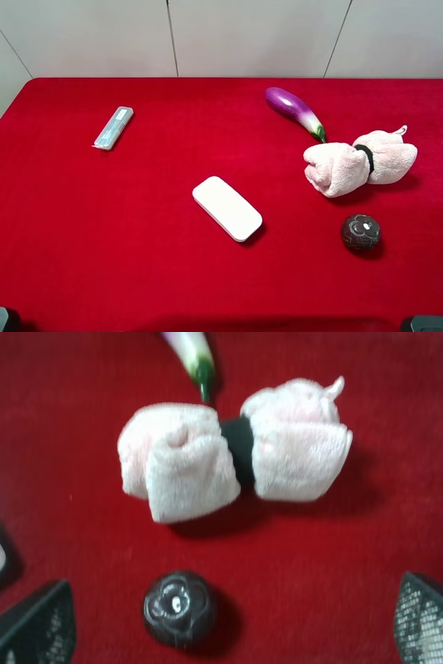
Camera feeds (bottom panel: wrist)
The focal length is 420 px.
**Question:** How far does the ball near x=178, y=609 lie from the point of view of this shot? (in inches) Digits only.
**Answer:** 12.2

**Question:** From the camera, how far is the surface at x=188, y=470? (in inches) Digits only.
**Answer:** 12.3

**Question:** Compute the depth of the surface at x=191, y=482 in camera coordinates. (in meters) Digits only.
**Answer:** 0.320

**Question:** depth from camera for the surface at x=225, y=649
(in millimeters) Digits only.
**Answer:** 350

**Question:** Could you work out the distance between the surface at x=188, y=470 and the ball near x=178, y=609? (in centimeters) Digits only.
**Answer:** 10.3

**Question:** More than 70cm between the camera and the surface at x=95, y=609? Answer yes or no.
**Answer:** no

